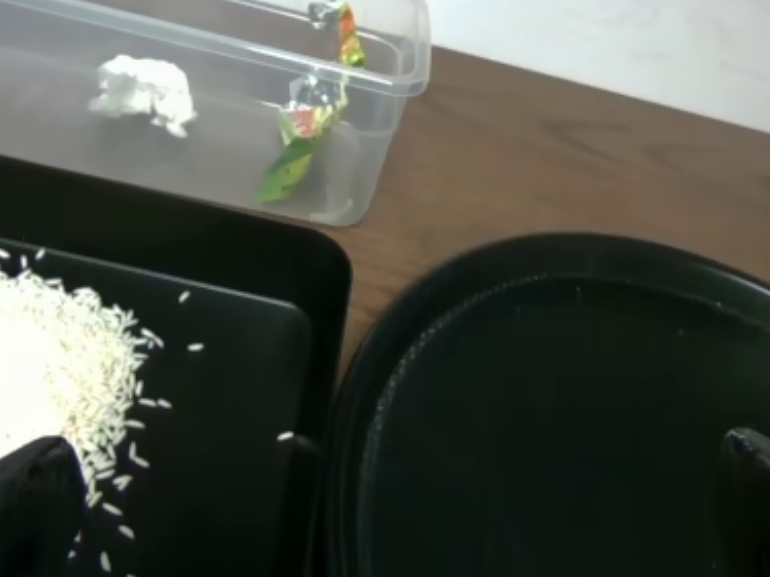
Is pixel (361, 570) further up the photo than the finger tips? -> No.
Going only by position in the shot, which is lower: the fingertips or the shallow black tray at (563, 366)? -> The fingertips are lower in the shot.
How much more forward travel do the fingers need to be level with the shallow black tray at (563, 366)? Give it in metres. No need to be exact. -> The approach-axis offset between the TCP and the shallow black tray at (563, 366) is 0.20 m.
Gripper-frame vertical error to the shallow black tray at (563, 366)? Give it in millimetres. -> In the tool frame, the vertical correction needed to align with the shallow black tray at (563, 366) is 134 mm down.
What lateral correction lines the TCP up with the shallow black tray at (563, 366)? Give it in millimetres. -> The horizontal offset in the image from the tool tip to the shallow black tray at (563, 366) is 84 mm to the right.
